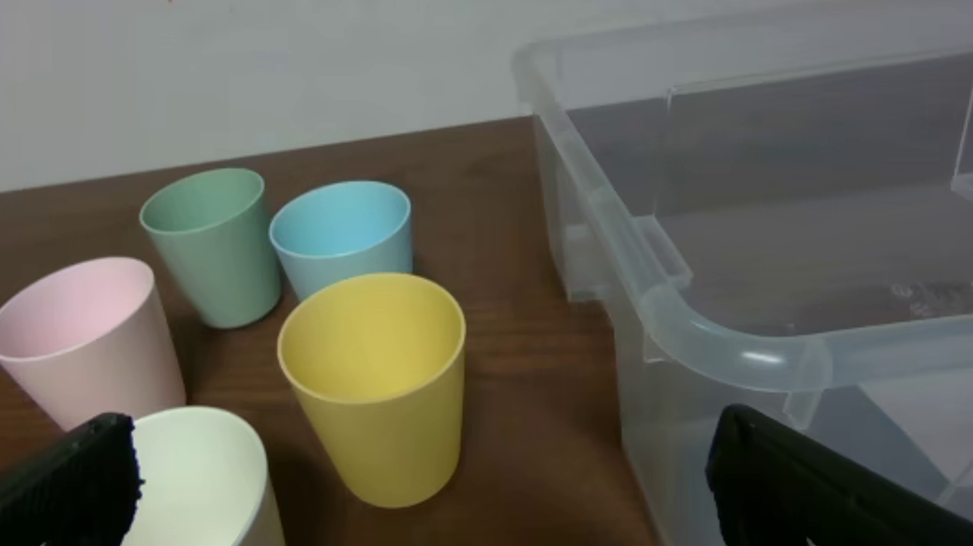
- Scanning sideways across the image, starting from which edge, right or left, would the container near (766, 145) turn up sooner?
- Right
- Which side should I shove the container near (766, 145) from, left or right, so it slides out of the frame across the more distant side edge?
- Right
